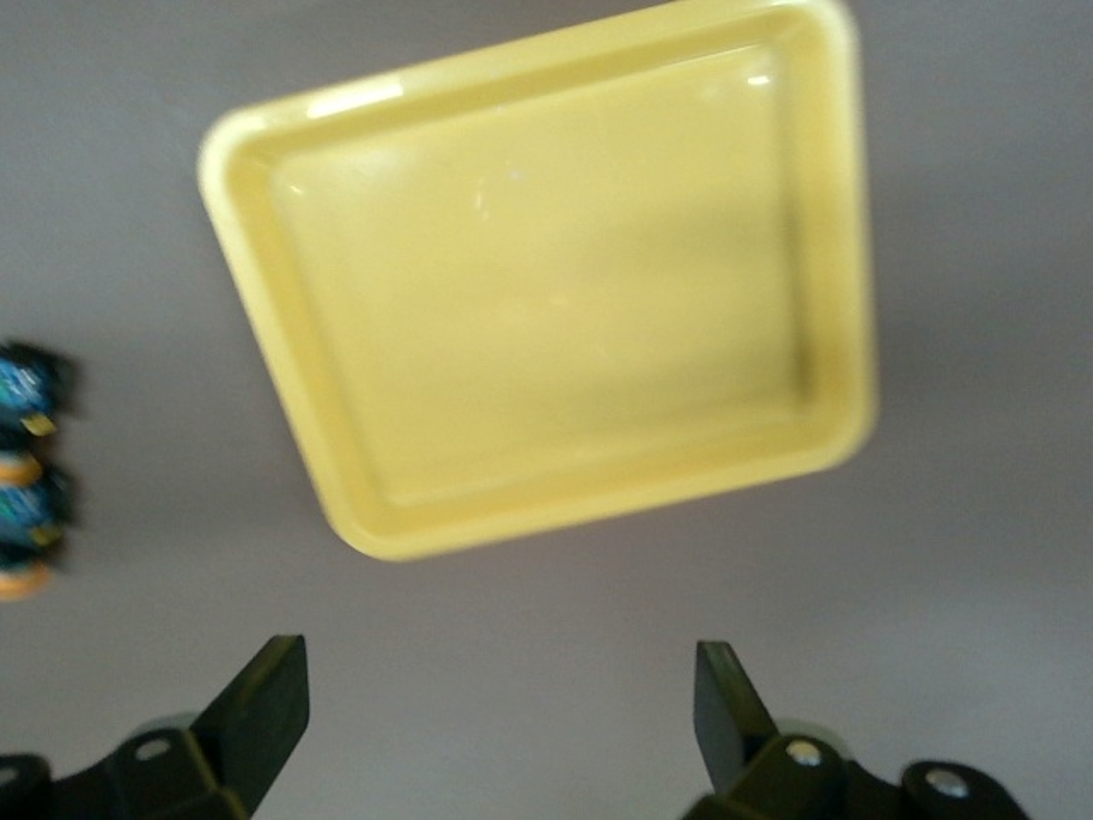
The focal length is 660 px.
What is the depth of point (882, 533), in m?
0.45
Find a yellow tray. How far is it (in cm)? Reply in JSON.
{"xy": [564, 291], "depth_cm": 38.6}
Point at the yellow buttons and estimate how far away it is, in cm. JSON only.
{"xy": [24, 497], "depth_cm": 39.1}
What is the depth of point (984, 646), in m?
0.49
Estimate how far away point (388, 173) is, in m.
0.36
